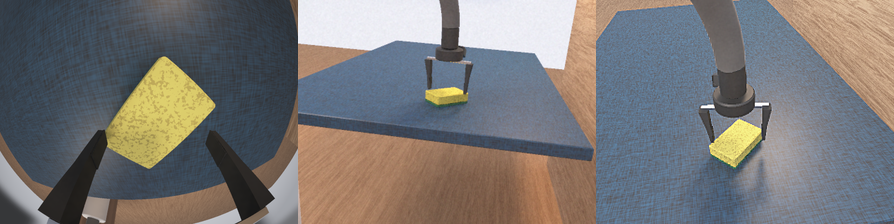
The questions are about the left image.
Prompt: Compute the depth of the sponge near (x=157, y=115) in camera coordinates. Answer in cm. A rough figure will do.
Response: 10 cm.

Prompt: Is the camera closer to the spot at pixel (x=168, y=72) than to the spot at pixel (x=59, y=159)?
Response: Yes.

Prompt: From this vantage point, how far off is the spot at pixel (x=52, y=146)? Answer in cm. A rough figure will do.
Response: 15 cm.

